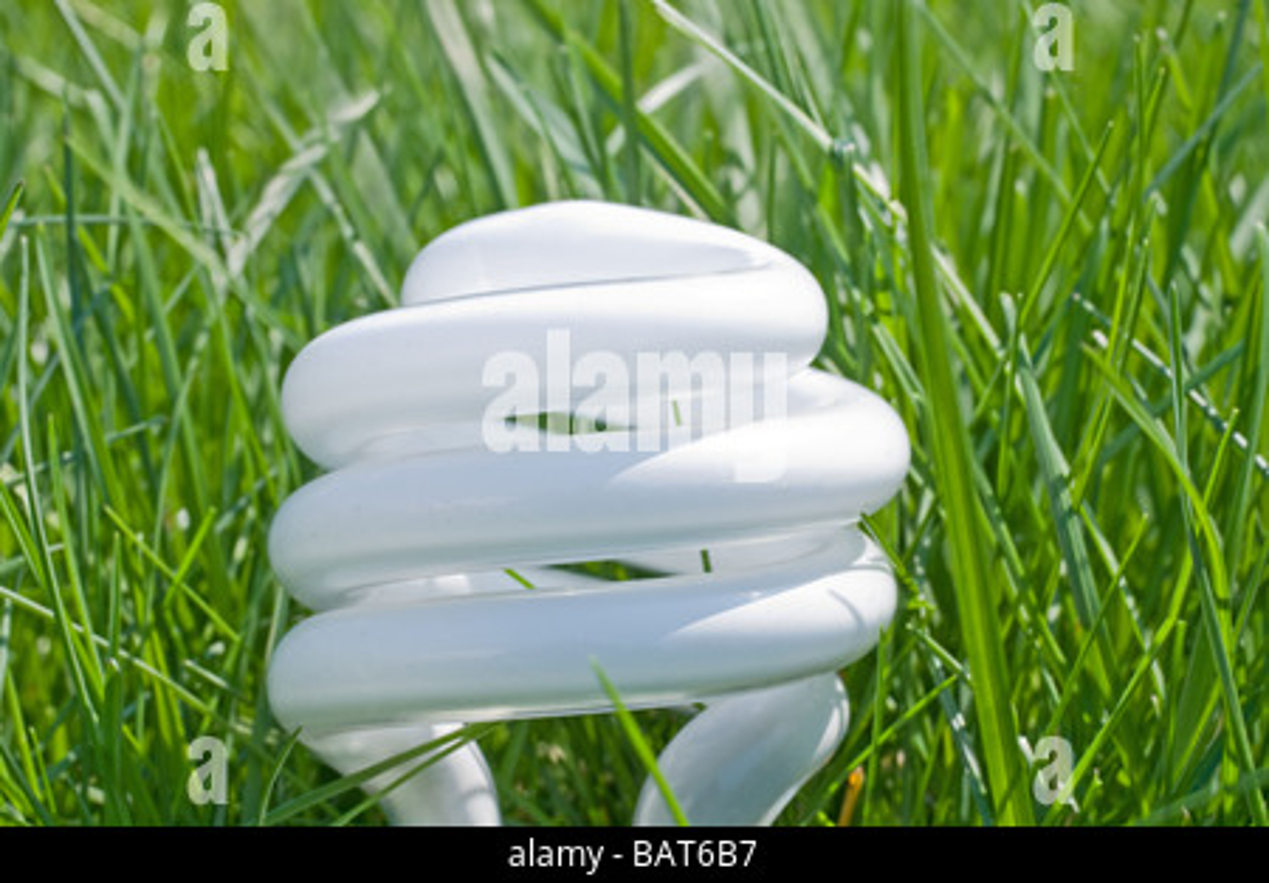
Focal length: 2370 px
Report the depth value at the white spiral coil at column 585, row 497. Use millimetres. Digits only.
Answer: 190
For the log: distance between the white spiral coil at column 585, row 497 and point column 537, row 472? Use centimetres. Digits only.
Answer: 0.4
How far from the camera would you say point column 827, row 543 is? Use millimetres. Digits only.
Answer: 207
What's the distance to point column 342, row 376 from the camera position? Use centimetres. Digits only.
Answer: 19.8
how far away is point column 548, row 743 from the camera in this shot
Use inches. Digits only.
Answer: 9.7
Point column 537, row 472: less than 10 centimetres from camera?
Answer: No.
